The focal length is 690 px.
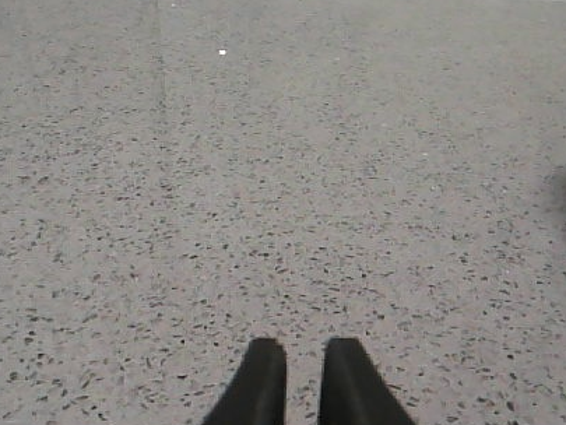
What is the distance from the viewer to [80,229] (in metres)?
0.258

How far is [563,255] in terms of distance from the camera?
0.850 feet

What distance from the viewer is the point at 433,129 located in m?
0.351

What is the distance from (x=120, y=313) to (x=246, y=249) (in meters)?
0.053

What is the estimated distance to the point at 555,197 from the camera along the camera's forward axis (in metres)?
0.296

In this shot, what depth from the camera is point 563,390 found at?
0.657 ft

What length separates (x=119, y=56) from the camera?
1.371 ft

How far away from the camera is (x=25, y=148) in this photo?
12.27 inches

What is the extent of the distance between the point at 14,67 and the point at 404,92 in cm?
22.0

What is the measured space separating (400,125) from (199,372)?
0.197m

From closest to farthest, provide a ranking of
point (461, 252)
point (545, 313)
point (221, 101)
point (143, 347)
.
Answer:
point (143, 347) → point (545, 313) → point (461, 252) → point (221, 101)

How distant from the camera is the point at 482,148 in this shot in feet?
1.097

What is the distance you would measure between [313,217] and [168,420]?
0.111 meters

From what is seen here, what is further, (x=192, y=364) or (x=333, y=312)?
(x=333, y=312)

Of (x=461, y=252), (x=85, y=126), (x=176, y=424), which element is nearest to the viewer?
(x=176, y=424)

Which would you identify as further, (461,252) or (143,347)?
(461,252)

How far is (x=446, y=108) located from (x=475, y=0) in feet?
0.809

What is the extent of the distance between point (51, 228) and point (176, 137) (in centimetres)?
8.8

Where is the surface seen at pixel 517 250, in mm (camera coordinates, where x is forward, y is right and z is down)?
(260, 89, 15)

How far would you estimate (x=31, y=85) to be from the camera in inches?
14.64

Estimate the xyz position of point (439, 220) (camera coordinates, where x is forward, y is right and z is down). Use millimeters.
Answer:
(276, 63, 3)

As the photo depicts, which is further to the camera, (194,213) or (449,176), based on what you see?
(449,176)

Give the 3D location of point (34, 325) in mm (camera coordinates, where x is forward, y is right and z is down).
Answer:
(214, -75, 34)
